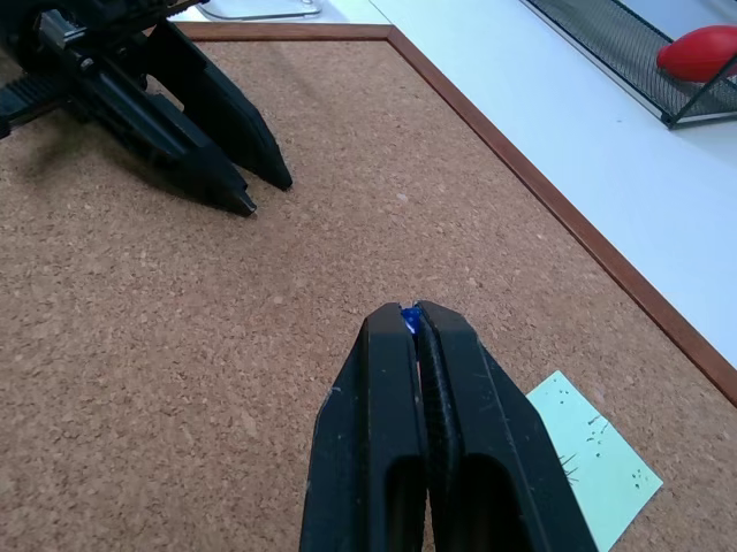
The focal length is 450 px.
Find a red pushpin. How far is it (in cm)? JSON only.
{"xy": [697, 56], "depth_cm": 43.6}
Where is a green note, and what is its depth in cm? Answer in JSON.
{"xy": [613, 483], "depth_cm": 15.6}
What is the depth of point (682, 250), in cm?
28.1
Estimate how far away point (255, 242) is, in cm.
17.7
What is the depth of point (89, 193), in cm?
17.0
